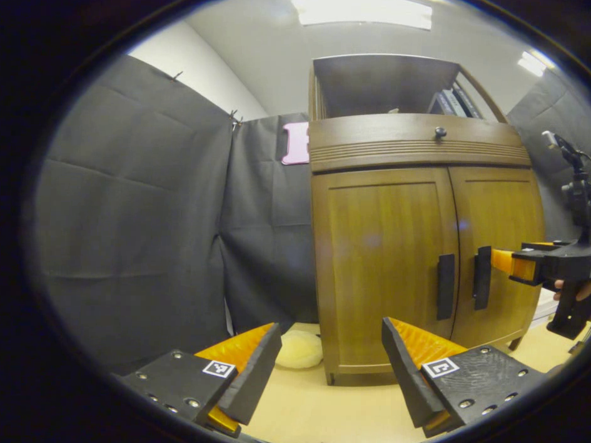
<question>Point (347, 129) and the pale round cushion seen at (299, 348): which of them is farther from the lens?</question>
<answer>The pale round cushion seen at (299, 348) sits farther back.</answer>
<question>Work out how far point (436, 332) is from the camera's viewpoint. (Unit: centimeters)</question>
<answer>Looks like 28.3 cm.</answer>
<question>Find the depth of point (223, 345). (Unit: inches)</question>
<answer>Around 4.2 in.</answer>
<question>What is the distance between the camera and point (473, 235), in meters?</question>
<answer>About 0.280 m from the camera.</answer>
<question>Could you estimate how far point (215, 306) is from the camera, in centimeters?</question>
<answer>Depth: 88.2 cm.</answer>
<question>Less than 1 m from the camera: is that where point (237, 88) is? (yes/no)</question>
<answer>No</answer>
